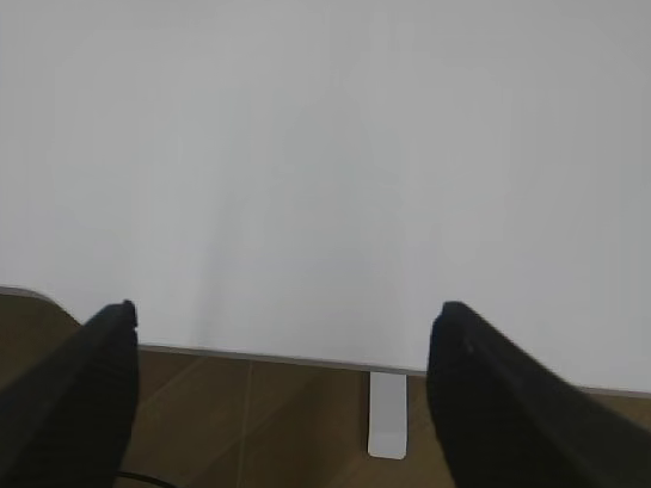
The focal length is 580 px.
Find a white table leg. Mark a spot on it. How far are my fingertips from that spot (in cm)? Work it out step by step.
Where the fingertips would meet: at (281, 322), depth ≈ 12.1 cm
White table leg: at (387, 415), depth ≈ 103.9 cm
Forward = object depth − fingertip depth = 103.9 − 12.1 = 91.8 cm
Right of the fingertips ≈ 17.9 cm
Down from the fingertips ≈ 35.6 cm
Distance = √(forward² + right² + down²) = √(91.8² + 17.9² + 35.6²) = 100.1 cm
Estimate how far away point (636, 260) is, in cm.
35.1
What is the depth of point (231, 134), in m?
0.38
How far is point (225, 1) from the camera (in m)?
0.43
